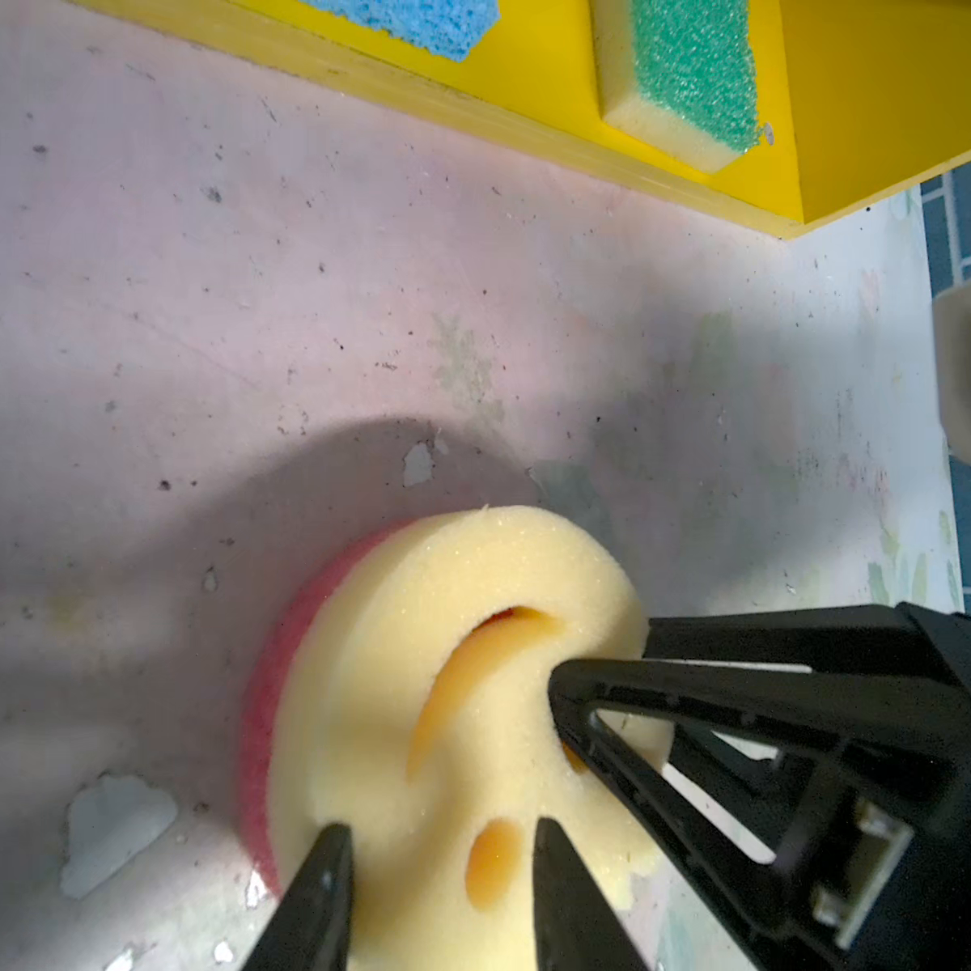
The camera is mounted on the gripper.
Query: Seen from in front of a backlit sign showing this photo, does the green scouring sponge at pixel x=672, y=48 appear to the right or left of the round smiley sponge at pixel x=397, y=716?
[A] right [B] left
Result: A
Query: Which direction, left or right, in the image should the green scouring sponge at pixel x=672, y=48 be carried to place it onto the round smiley sponge at pixel x=397, y=716?
[A] right [B] left
Result: B
